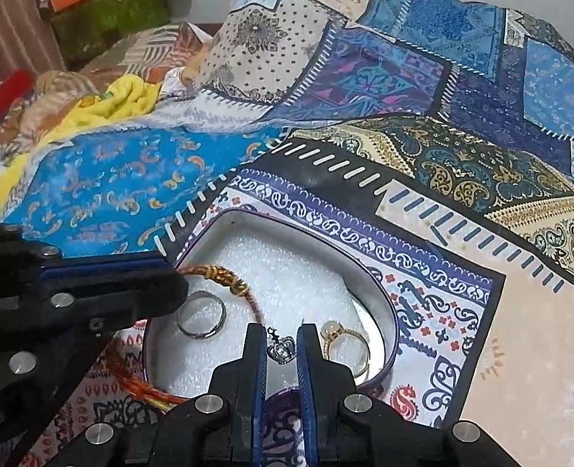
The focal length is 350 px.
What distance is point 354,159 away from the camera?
21.4cm

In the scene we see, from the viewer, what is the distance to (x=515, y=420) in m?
0.13

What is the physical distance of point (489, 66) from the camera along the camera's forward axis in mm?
471

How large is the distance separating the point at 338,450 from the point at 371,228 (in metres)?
0.14

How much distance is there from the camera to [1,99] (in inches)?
32.90

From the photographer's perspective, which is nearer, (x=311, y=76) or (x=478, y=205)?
(x=478, y=205)

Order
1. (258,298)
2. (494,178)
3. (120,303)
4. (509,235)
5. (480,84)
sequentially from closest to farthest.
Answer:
(120,303), (258,298), (509,235), (494,178), (480,84)

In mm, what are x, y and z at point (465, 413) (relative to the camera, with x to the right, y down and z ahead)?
(84, 82, 132)

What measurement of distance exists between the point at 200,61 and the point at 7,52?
1452mm

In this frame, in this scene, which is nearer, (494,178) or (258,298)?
(258,298)

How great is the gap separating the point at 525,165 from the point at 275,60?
0.39 meters

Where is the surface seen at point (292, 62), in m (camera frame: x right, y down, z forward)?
(0.010, -0.257, 0.488)

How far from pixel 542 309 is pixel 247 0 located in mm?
634

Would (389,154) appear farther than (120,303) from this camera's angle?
Yes

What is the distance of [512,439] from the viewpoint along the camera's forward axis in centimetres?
12.1

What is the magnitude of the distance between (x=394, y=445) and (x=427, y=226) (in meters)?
0.15

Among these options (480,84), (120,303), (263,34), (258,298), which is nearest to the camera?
(120,303)

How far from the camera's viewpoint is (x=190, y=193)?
225 mm

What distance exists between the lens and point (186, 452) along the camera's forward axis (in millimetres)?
60

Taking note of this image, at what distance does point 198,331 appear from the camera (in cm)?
13.8

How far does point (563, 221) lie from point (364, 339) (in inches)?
7.17

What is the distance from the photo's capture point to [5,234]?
0.10 meters

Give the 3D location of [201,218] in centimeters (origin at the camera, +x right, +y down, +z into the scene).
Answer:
(-4.9, -0.9, 19.8)
